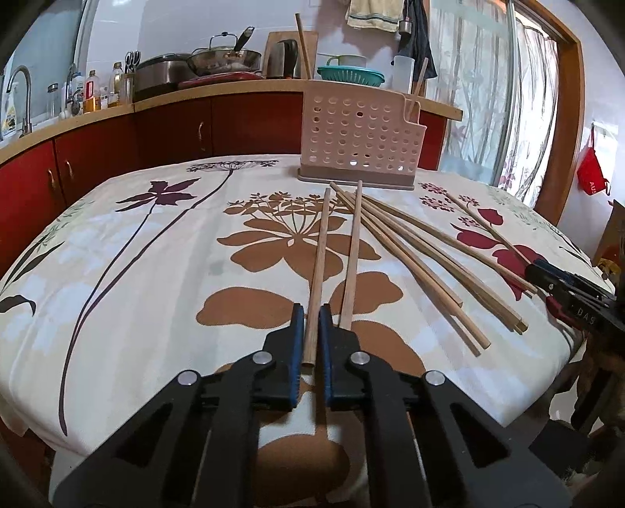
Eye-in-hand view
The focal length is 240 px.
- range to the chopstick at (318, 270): 162mm
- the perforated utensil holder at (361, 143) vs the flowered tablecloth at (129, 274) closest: the flowered tablecloth
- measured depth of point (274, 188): 298mm
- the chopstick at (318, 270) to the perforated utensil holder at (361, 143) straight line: 220mm
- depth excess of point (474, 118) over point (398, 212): 832mm
